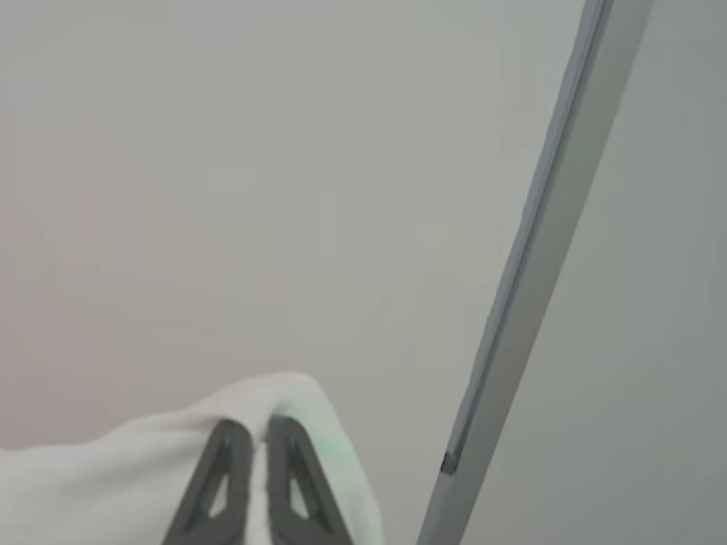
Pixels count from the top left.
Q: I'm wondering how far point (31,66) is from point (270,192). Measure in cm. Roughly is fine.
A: about 15 cm
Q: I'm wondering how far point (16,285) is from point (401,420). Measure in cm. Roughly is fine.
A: about 23 cm
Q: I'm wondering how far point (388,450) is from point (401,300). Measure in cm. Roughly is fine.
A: about 9 cm
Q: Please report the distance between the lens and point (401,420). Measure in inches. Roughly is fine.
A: about 15 in
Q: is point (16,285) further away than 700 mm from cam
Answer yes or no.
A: no
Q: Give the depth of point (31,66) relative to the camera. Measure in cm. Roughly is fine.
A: about 33 cm
